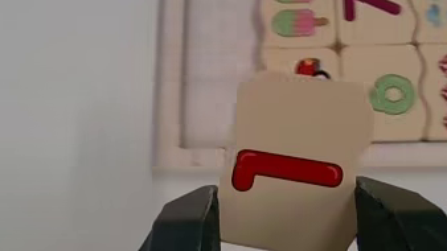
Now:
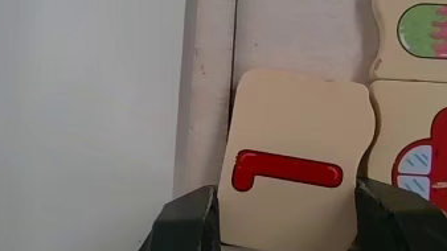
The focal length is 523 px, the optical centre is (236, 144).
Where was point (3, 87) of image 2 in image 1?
[51, 74]
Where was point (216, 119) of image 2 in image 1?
[175, 79]
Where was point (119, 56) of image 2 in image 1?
[119, 52]
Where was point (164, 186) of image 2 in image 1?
[146, 119]
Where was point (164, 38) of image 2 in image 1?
[145, 41]
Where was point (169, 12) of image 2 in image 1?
[148, 27]
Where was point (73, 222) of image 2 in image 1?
[91, 145]
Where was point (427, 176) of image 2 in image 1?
hidden
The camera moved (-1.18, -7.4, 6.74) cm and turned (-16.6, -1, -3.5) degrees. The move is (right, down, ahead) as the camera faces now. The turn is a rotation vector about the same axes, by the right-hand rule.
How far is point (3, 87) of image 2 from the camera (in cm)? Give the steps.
Same point in image 1: (51, 74)
Lens distortion: small
Corrected for the turn = (51, 74) rotated by (16.6, 1, 3.5) degrees = (55, -103)
Shift in y = -103 − 87 = -190 px
Pixels from centre = -103 − 144 = -247 px
Depth = (focal length × move down − pixels from centre × move ahead) ÷ shift = (523 × (-7.4) − (-247) × 6.74) ÷ (-190) = (-3870.2 − (-1664.78)) ÷ (-190) = -2205.42 ÷ (-190) = 11.6 cm
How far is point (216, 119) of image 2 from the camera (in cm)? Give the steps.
Same point in image 1: (175, 79)
Lens distortion: small
Corrected for the turn = (175, 79) rotated by (16.6, 1, 3.5) degrees = (189, -89)
Shift in y = -89 − 119 = -208 px
Pixels from centre = -89 − 144 = -233 px
Depth = (focal length × move down − pixels from centre × move ahead) ÷ shift = (523 × (-7.4) − (-233) × 6.74) ÷ (-208) = (-3870.2 − (-1570.42)) ÷ (-208) = -2299.78 ÷ (-208) = 11.1 cm
